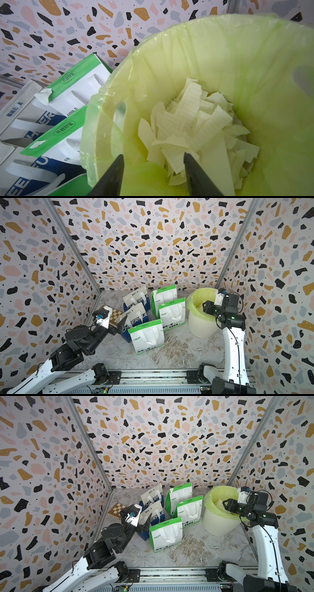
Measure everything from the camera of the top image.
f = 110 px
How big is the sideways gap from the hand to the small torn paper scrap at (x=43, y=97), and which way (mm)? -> 299 millimetres left or so.
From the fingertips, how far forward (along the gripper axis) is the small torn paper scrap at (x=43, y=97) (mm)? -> 196 millimetres ahead.
